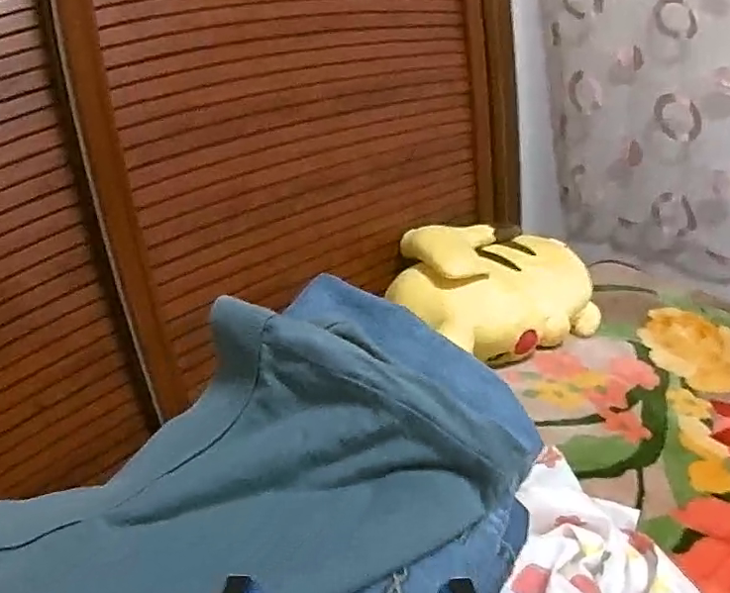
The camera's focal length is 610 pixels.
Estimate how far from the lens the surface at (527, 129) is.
195.2 centimeters
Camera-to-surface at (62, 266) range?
65.7 centimeters
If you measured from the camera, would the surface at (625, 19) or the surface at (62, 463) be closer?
The surface at (62, 463)
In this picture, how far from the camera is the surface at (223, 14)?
69.2 centimeters
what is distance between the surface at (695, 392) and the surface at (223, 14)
83.9 centimeters
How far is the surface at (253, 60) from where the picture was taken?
74.0 centimeters
